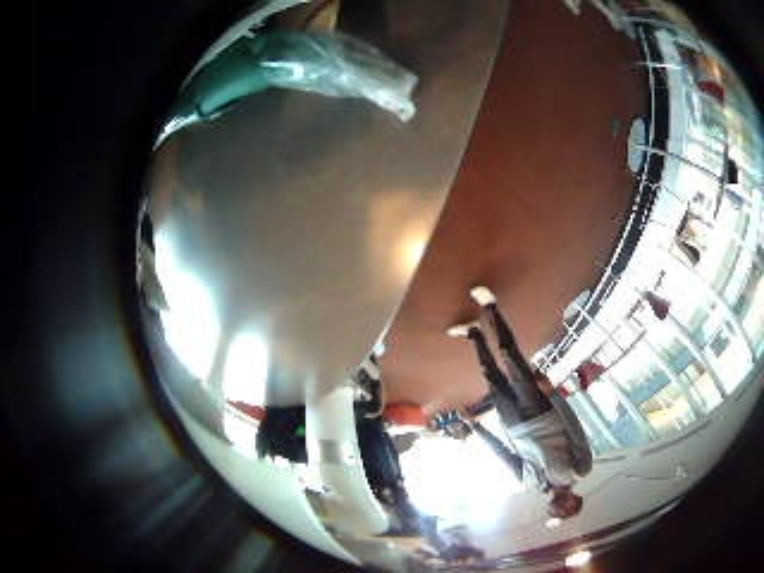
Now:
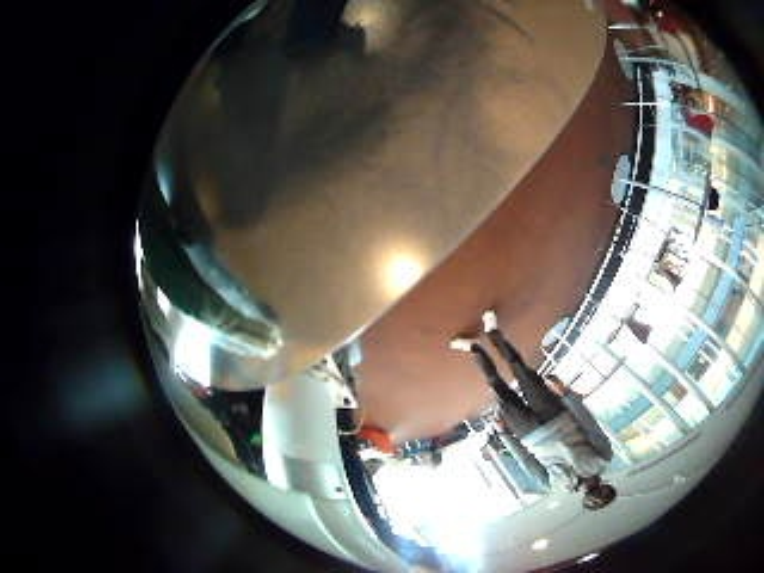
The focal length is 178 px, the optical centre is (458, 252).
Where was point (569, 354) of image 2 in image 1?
[590, 327]
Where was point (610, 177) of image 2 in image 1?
[625, 143]
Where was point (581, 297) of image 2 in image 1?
[601, 269]
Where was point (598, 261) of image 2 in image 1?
[617, 232]
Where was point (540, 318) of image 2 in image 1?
[558, 291]
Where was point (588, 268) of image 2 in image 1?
[607, 239]
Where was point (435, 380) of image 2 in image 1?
[459, 355]
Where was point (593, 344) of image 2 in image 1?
[613, 318]
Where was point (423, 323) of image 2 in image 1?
[441, 307]
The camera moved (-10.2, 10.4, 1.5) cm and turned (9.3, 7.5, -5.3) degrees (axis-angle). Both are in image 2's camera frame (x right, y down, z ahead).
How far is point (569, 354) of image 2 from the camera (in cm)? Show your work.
Same point in image 1: (590, 327)
Lens distortion: too large to triangulate
Depth ≈ 241.1 cm
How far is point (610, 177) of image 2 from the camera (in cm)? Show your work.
Same point in image 1: (625, 143)
Lens distortion: too large to triangulate
Depth ≈ 144.3 cm
